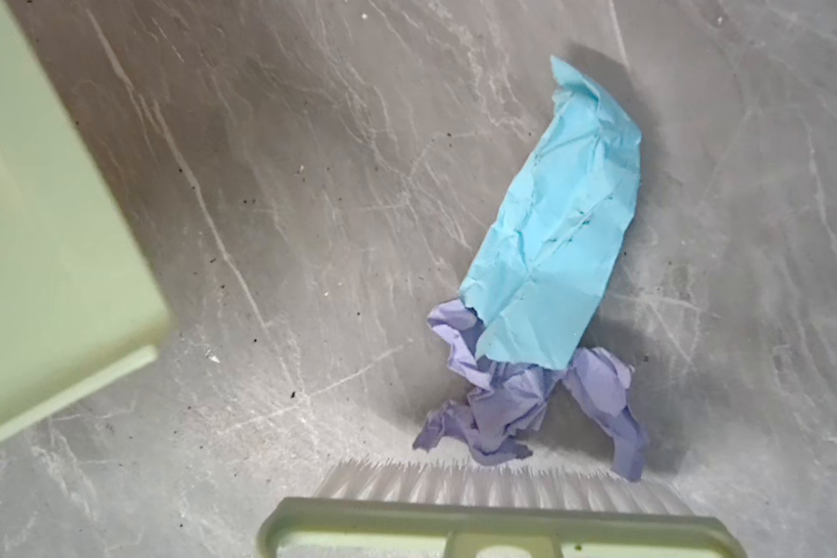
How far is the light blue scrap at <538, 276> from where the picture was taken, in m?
0.194
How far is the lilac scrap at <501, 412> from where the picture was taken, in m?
0.199
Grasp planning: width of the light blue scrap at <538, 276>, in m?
0.039
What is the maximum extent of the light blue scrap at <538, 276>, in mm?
84
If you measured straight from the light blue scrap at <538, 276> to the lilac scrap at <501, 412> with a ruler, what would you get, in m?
0.042
